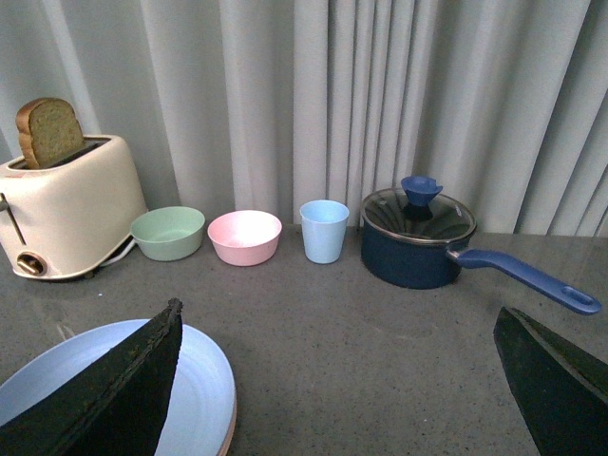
Input: what depth is the dark blue saucepan at (418, 249) at
(Unit: inches) Leave out the unit.
Output: 19.9
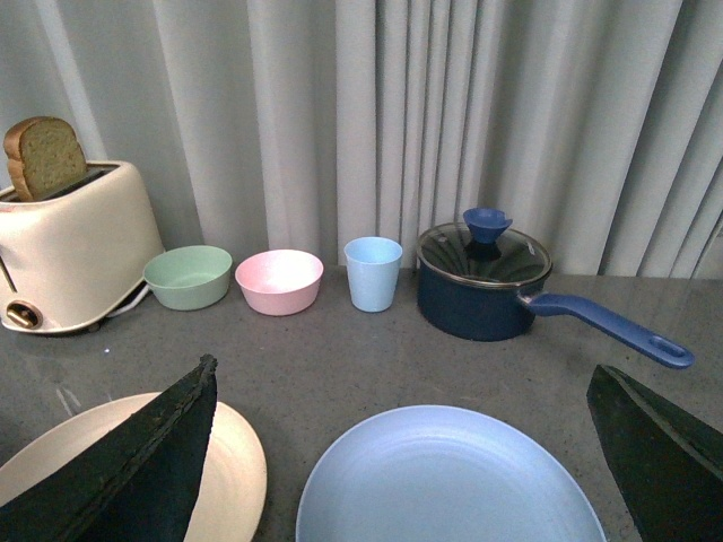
Input: what depth is the spot at pixel (489, 216) at
(Unit: inches) Leave out the unit.
Output: 21.8
